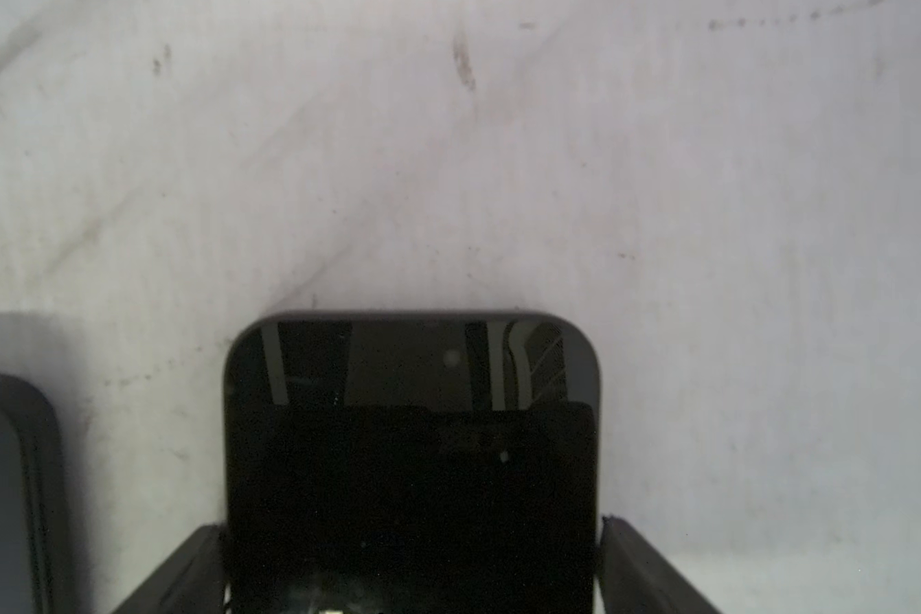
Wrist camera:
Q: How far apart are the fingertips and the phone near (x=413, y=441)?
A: 2.3 centimetres from the fingertips.
